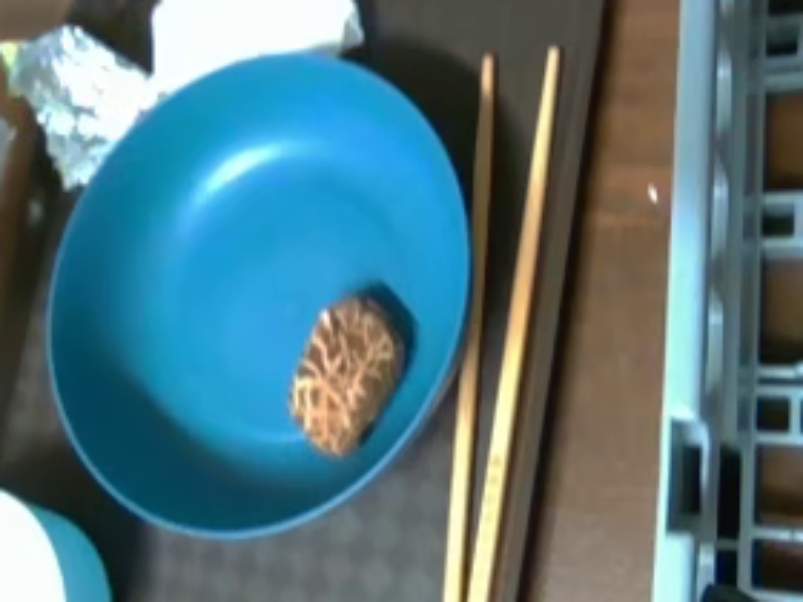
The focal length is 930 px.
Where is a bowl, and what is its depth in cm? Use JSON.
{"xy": [265, 207], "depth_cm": 43.8}
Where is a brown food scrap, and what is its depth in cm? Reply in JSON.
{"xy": [348, 368], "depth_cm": 37.5}
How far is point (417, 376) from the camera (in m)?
0.374
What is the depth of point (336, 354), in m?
0.378
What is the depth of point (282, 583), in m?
0.398
